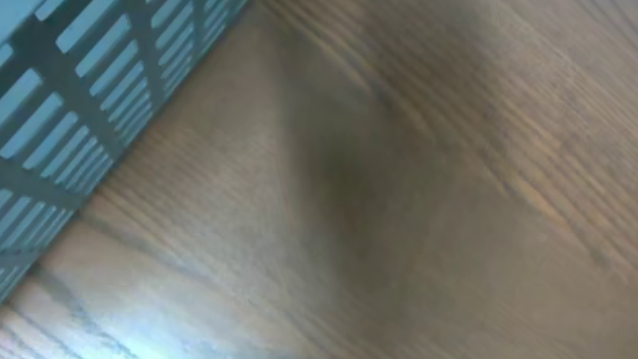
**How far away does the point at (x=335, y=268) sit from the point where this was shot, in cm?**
The point at (x=335, y=268) sits about 38 cm away.

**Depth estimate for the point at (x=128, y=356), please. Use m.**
The depth is 0.35 m.

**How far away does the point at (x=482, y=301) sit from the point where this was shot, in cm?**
Roughly 39 cm.

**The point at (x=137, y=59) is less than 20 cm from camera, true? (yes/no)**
No.

